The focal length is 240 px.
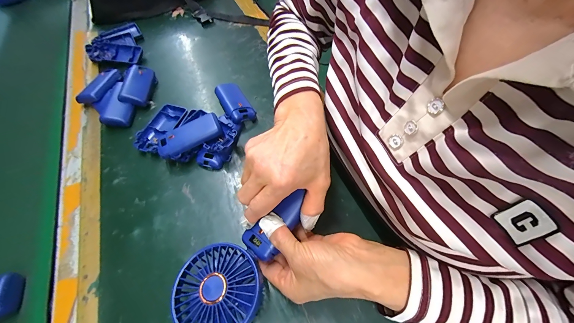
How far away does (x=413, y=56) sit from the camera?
0.612 ft

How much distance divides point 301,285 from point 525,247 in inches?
6.27

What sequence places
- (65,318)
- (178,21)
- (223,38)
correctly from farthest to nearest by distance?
(178,21) > (223,38) > (65,318)

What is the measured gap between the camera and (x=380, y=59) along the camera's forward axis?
0.21 meters

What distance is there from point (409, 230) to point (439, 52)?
0.460 ft

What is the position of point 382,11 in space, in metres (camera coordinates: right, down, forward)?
(0.079, -0.123, 0.199)

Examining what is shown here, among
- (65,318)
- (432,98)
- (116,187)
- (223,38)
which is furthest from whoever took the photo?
(223,38)

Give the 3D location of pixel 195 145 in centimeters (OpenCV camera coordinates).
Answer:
(-13.1, -2.3, 34.8)

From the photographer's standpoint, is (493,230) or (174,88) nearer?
(493,230)

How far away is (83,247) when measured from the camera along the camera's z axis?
299 millimetres

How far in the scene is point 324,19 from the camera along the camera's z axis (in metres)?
0.29

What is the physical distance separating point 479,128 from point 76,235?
43.7cm

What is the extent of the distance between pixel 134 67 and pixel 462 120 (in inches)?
20.53

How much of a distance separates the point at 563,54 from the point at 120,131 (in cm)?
50.4

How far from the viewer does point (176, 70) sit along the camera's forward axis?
0.49m

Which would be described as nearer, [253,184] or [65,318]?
[253,184]

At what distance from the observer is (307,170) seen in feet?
0.73

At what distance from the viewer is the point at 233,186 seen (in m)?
0.34

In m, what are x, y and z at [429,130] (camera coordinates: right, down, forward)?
(0.110, -0.024, 0.188)

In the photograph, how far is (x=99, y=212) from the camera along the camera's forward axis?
1.072 feet

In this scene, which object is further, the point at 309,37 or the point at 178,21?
the point at 178,21

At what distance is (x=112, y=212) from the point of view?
325mm

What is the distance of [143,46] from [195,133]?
0.35 m
